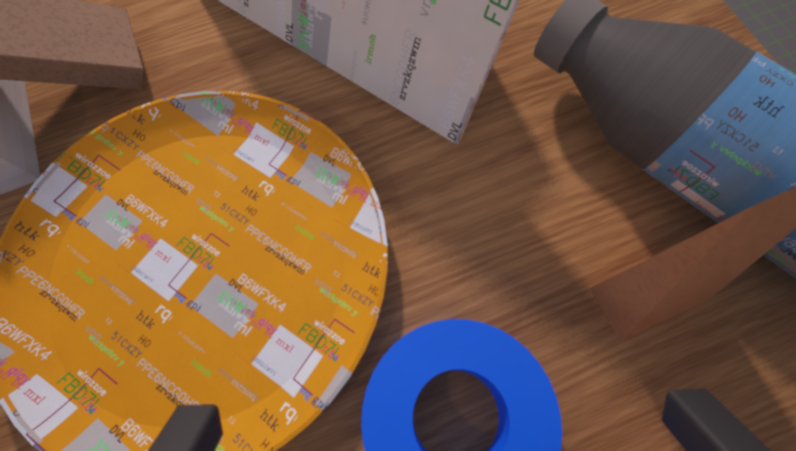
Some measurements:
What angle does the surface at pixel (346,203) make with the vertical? 68°.
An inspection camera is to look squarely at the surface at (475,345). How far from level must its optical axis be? 90°.
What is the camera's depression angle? 71°.
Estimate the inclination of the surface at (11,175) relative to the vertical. 0°.
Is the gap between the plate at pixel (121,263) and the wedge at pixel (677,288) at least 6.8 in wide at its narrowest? No.
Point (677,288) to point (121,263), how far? 8.1 in.
